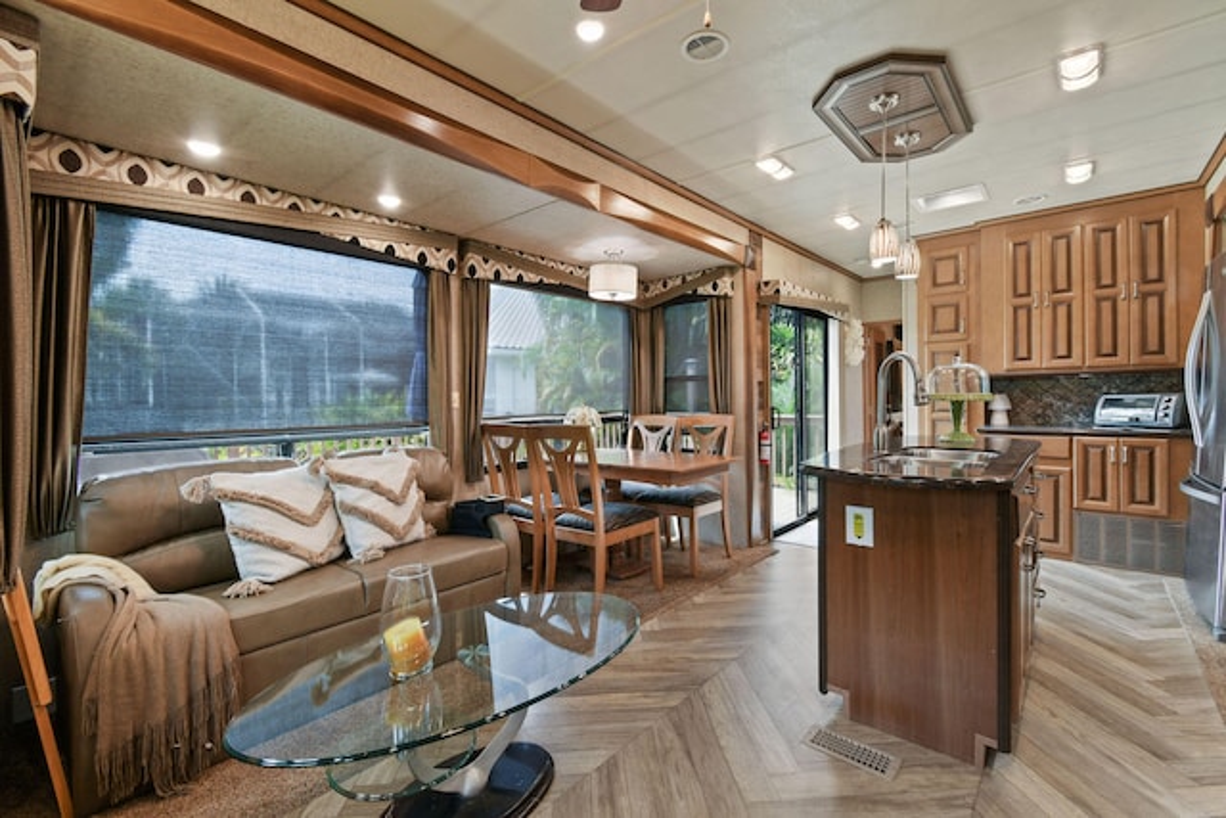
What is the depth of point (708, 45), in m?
2.203
